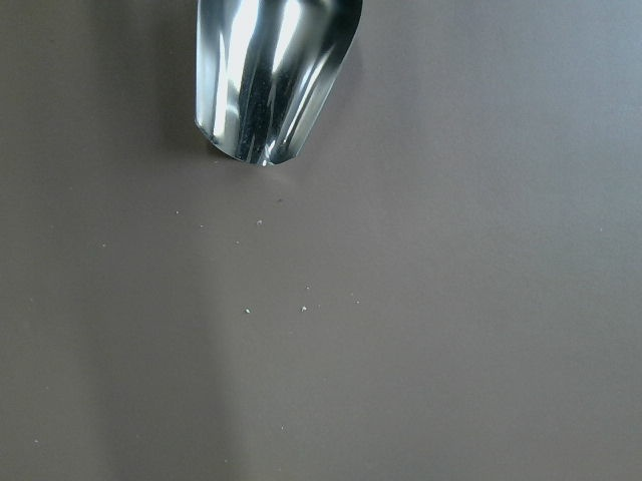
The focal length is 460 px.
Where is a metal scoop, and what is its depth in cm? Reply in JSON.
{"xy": [271, 55], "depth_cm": 29.3}
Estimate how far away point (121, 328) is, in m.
0.32
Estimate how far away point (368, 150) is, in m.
0.32
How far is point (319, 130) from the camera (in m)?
0.32
